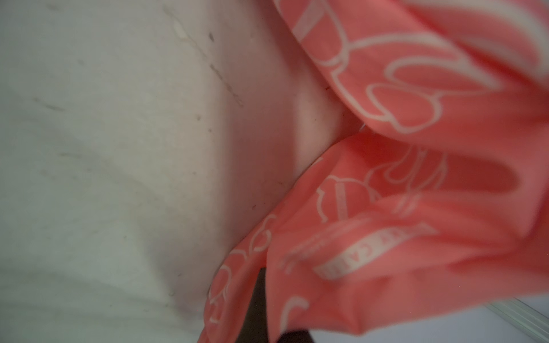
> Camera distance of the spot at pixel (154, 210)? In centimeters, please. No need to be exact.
8 cm
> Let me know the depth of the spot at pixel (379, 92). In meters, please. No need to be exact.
0.07 m
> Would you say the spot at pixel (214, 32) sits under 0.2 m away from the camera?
yep
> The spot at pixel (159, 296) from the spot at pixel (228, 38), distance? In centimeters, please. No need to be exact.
13 cm
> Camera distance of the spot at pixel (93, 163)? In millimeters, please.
64 mm
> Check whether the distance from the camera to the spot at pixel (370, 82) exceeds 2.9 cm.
yep
